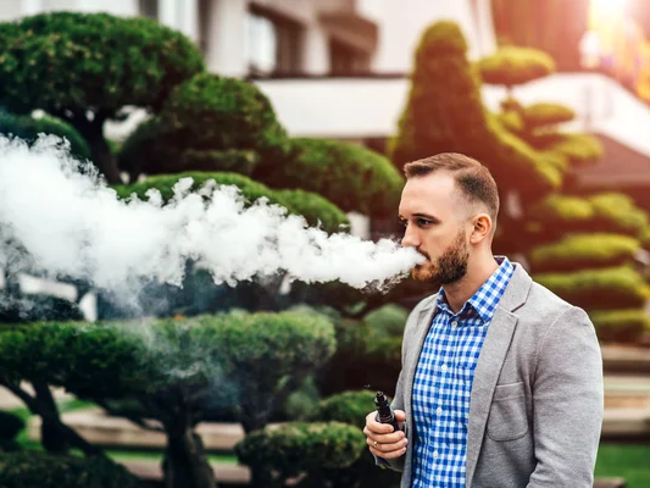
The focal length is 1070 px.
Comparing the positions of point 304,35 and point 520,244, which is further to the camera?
point 304,35

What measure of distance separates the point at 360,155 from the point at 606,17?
17061 millimetres

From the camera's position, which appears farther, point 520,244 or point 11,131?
point 520,244

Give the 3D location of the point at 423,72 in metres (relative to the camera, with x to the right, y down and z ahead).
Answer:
(1.12, -1.94, 12.16)

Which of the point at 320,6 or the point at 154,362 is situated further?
the point at 320,6

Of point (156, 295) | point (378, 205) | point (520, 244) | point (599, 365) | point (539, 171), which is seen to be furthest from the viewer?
point (520, 244)

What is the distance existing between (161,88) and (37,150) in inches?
66.9

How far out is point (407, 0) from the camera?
24265 mm

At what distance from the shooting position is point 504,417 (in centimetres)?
269

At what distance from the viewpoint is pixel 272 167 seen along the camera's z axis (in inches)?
268

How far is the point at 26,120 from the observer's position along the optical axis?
5.98 m

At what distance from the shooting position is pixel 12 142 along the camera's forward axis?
5.16 metres

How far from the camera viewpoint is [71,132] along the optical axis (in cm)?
643

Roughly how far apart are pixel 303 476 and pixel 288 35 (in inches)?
674

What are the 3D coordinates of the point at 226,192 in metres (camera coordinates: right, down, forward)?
(-0.47, -0.24, 5.06)

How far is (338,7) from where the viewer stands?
22.6 m

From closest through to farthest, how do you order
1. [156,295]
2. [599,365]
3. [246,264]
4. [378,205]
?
1. [599,365]
2. [246,264]
3. [156,295]
4. [378,205]

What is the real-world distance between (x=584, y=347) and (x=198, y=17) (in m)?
17.7

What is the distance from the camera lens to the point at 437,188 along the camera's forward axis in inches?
110

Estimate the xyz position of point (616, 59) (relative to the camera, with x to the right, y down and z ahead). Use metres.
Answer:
(6.25, -3.96, 23.01)

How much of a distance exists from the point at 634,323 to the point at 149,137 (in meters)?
13.7

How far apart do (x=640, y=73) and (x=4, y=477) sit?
75.4ft

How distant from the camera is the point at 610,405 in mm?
12701
